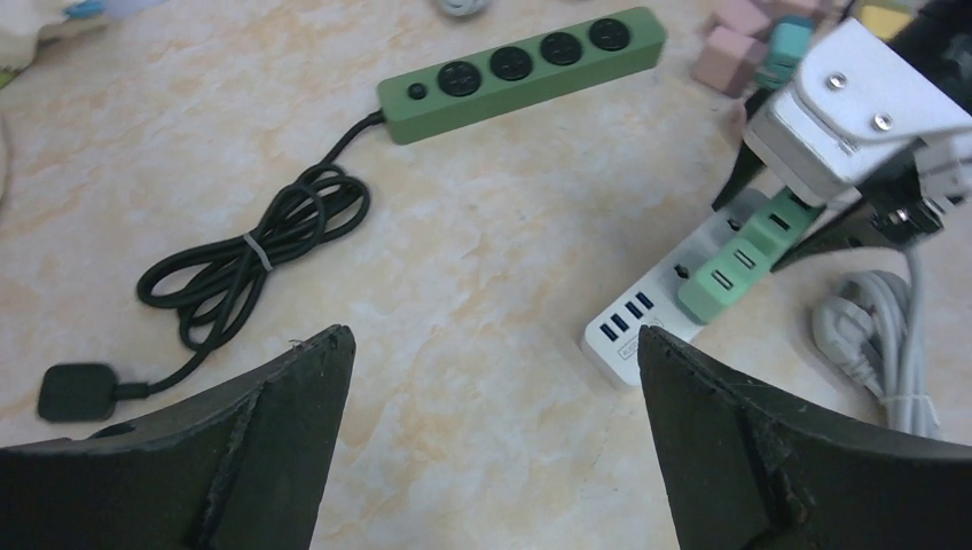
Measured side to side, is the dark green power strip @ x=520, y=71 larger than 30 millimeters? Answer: Yes
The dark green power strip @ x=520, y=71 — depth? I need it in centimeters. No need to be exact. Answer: 40 centimeters
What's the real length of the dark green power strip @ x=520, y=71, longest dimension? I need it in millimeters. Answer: 247 millimeters
